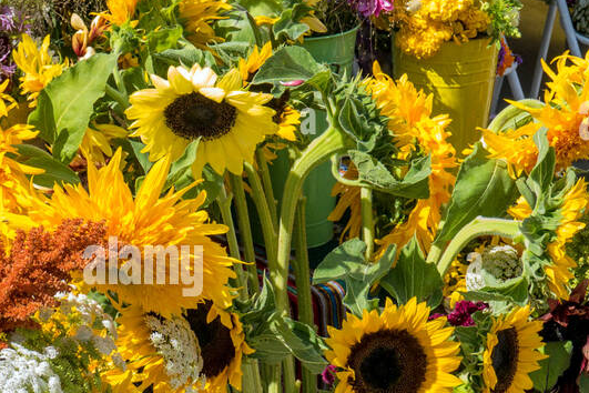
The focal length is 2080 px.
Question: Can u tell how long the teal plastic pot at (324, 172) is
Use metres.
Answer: 0.27

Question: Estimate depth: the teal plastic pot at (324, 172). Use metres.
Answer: 2.57

